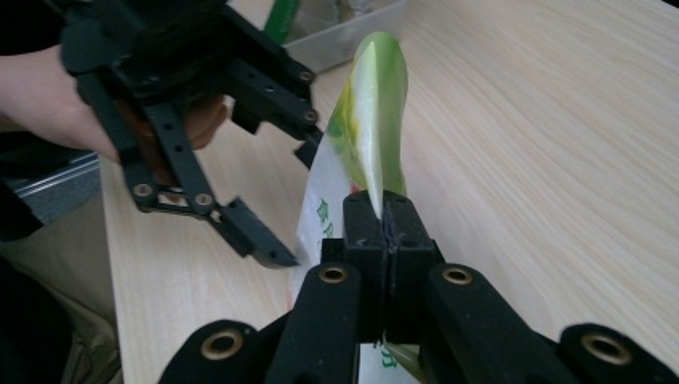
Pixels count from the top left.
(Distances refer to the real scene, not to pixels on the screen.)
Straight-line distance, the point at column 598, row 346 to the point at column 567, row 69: 36.1 centimeters.
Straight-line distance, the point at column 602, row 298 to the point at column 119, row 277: 34.0 centimeters.
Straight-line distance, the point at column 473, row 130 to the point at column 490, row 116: 2.4 centimeters.
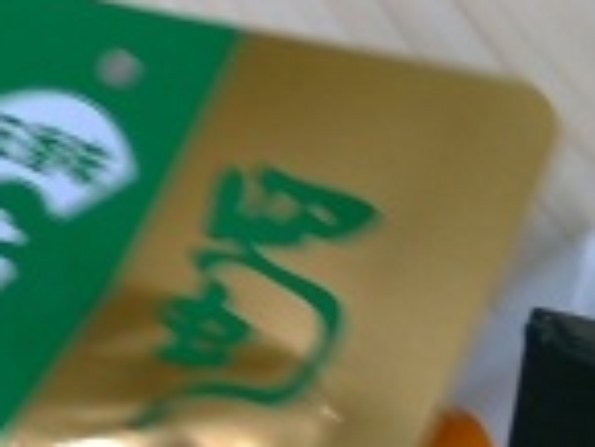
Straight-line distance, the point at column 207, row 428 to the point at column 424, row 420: 3.2 centimeters.
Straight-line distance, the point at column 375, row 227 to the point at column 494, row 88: 3.0 centimeters.
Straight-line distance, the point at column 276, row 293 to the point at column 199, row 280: 1.3 centimeters.
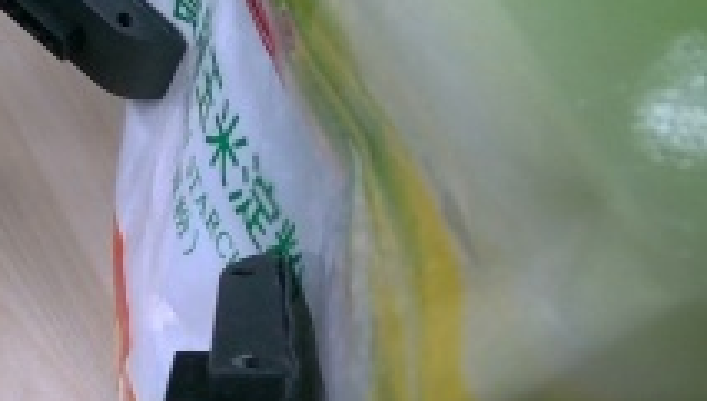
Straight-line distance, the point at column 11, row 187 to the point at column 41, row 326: 6.4 centimeters.
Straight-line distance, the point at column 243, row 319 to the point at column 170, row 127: 6.9 centimeters.
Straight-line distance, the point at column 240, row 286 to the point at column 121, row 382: 11.8 centimeters.
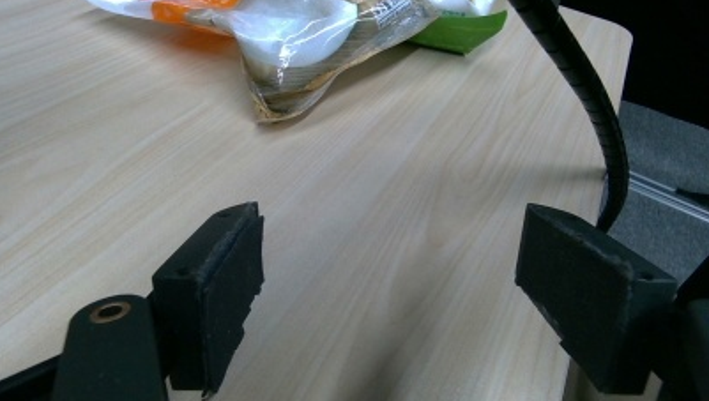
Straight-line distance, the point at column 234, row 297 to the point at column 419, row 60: 25.5 centimeters.
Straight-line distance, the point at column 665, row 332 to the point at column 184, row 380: 8.7 centimeters.
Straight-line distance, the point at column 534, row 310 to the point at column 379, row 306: 6.9 centimeters.
